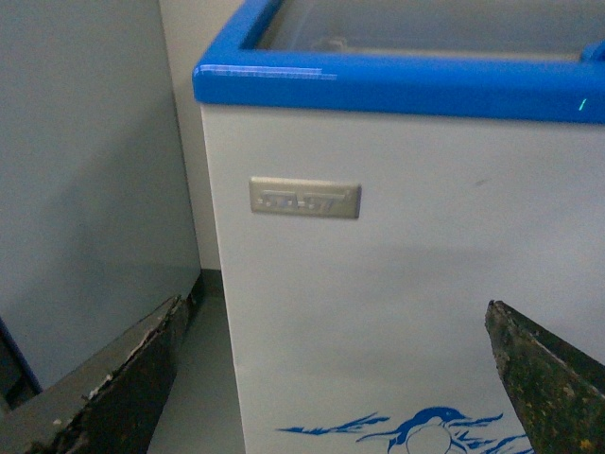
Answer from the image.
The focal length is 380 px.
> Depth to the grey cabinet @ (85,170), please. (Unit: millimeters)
The grey cabinet @ (85,170) sits 556 mm from the camera.
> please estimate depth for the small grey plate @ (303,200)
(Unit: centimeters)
The range from the camera to the small grey plate @ (303,200) is 24.6 cm.
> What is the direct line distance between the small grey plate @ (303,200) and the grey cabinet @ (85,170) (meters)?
The grey cabinet @ (85,170) lies at a distance from the small grey plate @ (303,200) of about 0.452 m.
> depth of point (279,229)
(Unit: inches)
Along the camera's viewing axis, point (279,229) is 10.2 in out.
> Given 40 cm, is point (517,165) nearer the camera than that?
yes
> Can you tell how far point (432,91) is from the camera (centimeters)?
Point (432,91) lies at roughly 20.1 cm from the camera.
